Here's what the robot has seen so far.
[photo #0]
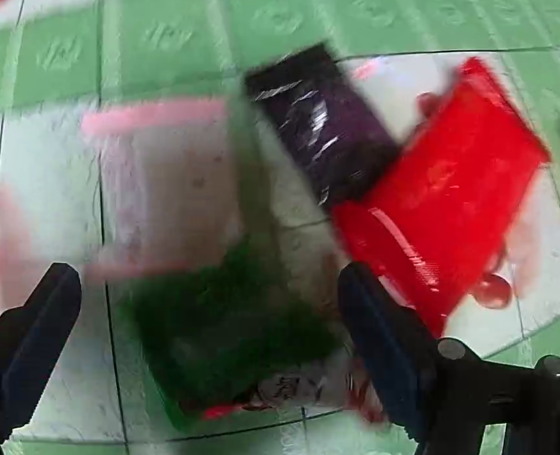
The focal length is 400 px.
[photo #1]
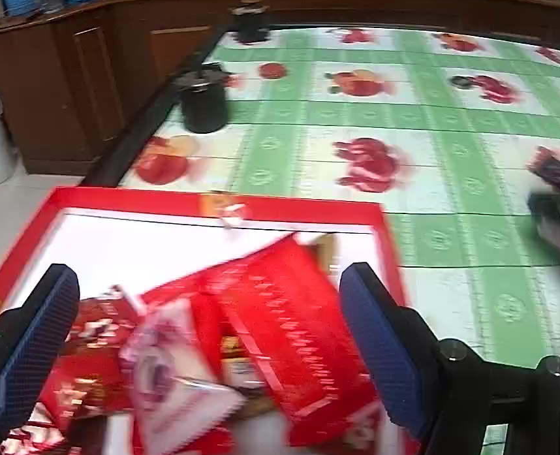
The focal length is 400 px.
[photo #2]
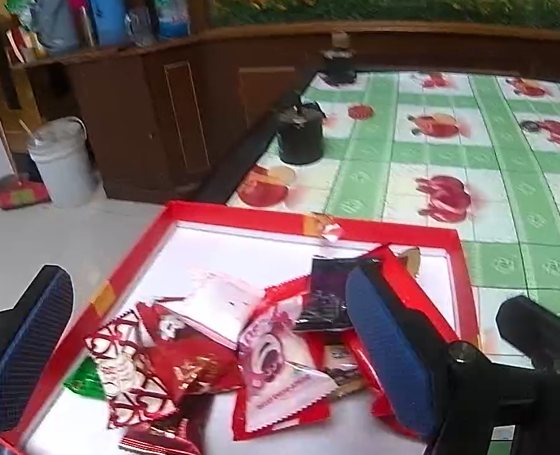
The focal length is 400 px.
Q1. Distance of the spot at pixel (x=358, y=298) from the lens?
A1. Approximately 10.9 cm

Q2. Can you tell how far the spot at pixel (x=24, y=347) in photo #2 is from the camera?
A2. Approximately 7.5 cm

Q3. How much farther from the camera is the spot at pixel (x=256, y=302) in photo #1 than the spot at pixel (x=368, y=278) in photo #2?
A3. 8.1 cm

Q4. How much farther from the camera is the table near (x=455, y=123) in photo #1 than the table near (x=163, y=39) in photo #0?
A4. 27.1 cm

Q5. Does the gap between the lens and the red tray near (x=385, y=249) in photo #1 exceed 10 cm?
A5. Yes

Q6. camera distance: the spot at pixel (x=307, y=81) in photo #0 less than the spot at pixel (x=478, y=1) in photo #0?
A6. Yes

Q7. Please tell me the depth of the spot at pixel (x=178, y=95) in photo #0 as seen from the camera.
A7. Approximately 15.2 cm

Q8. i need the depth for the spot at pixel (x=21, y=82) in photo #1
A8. Approximately 129.6 cm

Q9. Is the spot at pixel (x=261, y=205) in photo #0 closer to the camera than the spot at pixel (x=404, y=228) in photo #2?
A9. Yes

